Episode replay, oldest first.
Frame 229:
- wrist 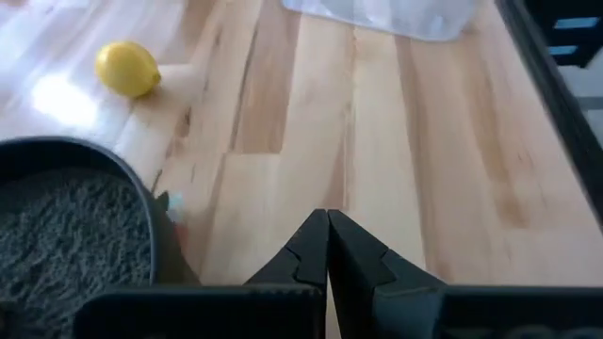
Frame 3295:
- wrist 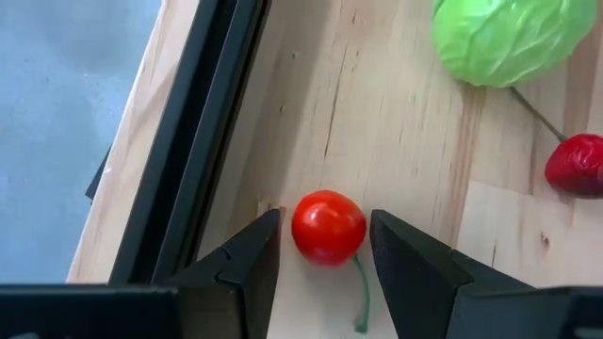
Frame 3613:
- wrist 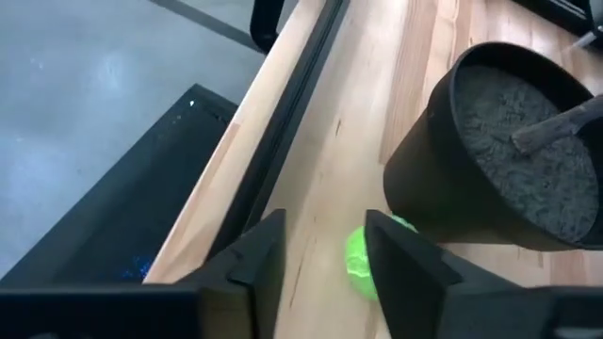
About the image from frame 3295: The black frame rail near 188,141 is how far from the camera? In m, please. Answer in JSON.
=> {"estimate_m": 0.101}
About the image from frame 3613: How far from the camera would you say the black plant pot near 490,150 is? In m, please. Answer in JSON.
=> {"estimate_m": 0.158}
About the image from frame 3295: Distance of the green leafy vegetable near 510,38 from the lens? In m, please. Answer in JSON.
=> {"estimate_m": 0.091}
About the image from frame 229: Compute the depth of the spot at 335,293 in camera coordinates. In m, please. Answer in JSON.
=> {"estimate_m": 0.089}
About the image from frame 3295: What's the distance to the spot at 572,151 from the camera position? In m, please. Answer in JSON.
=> {"estimate_m": 0.106}
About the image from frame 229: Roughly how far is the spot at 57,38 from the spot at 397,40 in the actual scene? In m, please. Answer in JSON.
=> {"estimate_m": 0.355}
